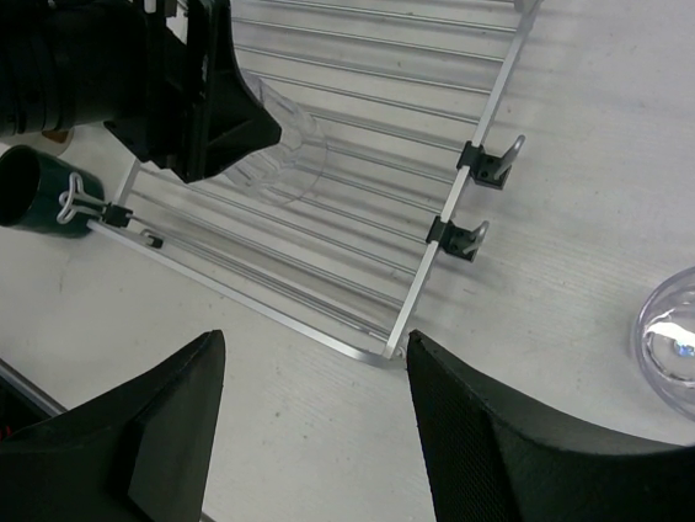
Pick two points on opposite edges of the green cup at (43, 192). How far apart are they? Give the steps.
Actual span ~ 7.8 cm
Edges: (29, 229), (57, 159)
Span in pixels = sqrt((57 - 29)**2 + (229 - 159)**2) = 75 px
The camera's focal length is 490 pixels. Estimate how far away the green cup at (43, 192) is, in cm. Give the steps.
Distance from the camera = focal length * actual span / span in pixels = 490 * 7.8 / 75 = 51.0 cm
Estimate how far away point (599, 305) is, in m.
0.335
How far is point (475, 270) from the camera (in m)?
0.374
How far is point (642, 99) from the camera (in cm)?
34.2
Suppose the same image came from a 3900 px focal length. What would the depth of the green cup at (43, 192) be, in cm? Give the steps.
Distance from the camera = focal length * actual span / span in pixels = 3900 * 7.8 / 75 = 405.6 cm
